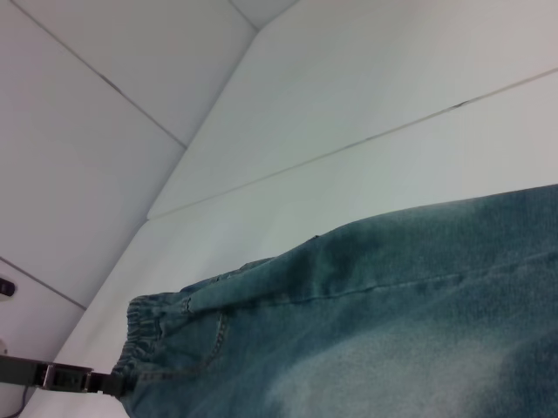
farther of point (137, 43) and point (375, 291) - point (137, 43)
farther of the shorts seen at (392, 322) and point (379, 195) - point (379, 195)
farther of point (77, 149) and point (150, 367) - point (77, 149)
